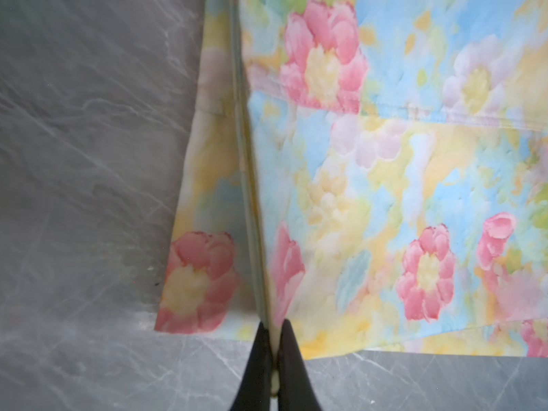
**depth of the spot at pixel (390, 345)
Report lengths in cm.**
around 14.4 cm

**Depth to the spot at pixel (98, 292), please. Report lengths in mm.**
around 103 mm

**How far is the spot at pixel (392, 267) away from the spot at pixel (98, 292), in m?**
around 0.147 m

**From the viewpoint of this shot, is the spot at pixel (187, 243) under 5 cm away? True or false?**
false

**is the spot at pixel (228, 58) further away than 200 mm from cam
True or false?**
false

